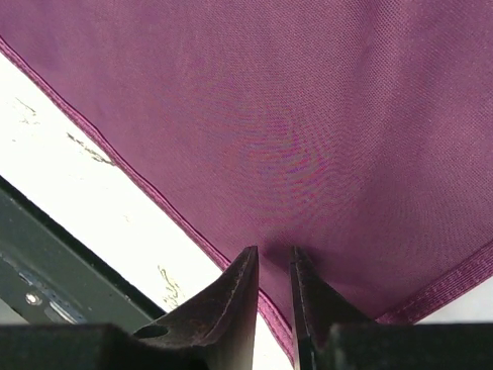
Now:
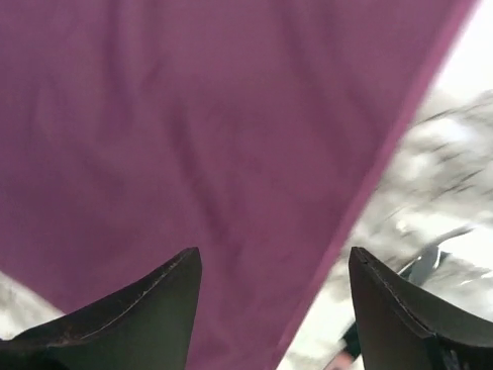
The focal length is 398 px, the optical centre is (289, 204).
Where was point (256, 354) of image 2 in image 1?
[447, 233]
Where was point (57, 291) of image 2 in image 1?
[6, 12]
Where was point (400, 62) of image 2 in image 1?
out of view
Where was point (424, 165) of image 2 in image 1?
out of view
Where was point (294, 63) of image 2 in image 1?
out of view
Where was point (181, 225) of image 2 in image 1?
out of view
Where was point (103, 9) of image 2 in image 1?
out of view
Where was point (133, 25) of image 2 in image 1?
out of view
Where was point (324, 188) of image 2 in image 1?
out of view
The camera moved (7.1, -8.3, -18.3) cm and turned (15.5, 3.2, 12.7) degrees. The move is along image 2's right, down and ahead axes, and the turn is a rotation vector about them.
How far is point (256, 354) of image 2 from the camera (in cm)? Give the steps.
Same point in image 1: (447, 233)
Lens distortion: small
Without the rotation = (447, 233) rotated by (-15.5, -3.2, -12.7) degrees = (443, 308)
Disparity in x = 443 - 256 = 187 px
Pixels from centre = 443 - 289 = 154 px
Depth = (focal length * move right - pixels from centre * move ahead) / disparity = (398 * 7.1 - 154 * (-18.3)) / 187 = (2825.8 - (-2818.2)) / 187 = 5644 / 187 = 30.2 cm
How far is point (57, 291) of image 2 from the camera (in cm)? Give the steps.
Same point in image 1: (6, 12)
Lens distortion: too large to triangulate
Estimated depth: about 34.7 cm
